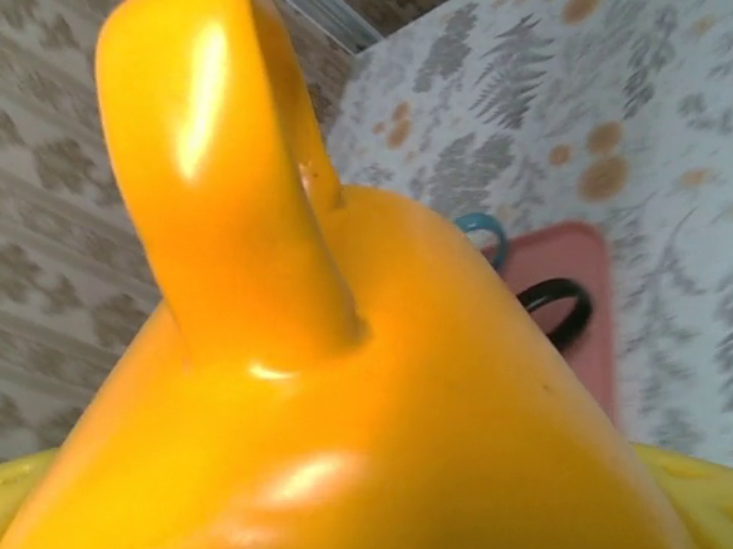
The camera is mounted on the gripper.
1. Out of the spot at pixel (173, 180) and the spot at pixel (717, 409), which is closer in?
The spot at pixel (173, 180)
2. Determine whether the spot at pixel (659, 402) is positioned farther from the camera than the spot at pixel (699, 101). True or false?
False
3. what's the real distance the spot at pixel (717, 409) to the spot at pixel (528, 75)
Approximately 36.7 centimeters
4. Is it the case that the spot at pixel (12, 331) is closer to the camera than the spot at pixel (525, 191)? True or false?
False
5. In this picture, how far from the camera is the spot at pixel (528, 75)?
Approximately 57.4 centimeters
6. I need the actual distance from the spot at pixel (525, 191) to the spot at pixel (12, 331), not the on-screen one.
Approximately 54.7 centimeters
